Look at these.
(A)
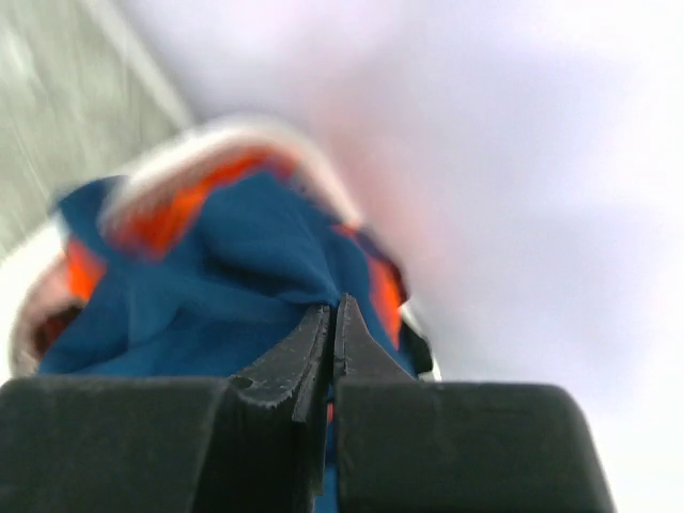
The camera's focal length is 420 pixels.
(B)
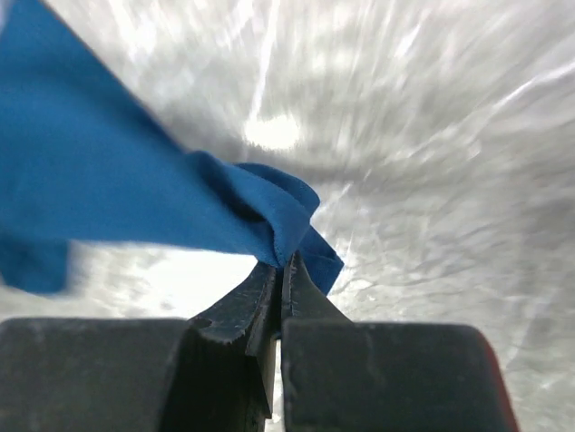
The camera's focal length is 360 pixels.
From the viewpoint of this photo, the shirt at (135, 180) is 0.29m away.
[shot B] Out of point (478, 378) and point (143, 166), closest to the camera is point (478, 378).
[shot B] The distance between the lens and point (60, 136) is 0.29m.
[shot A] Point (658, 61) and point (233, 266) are 0.18m apart.
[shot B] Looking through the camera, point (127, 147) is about 0.28m away.
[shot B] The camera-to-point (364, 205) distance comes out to 0.26m.
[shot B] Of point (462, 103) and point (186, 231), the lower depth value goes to point (462, 103).
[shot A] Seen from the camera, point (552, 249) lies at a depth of 0.24m.
